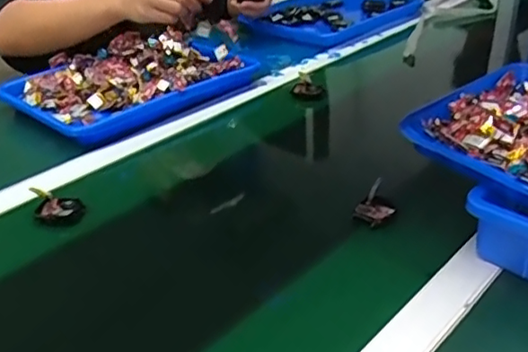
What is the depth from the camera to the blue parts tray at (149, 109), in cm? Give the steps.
Edge pixels: (0, 92), (257, 72)
True span across the line of sight ≈ 39.0 cm
Span in the image = sqrt((257 - 0)^2 + (92 - 72)^2) = 258 px
Focal length ≈ 610 px
Depth = focal length * true span / span in the image = 610 * 39.0 / 258 = 92.2 cm
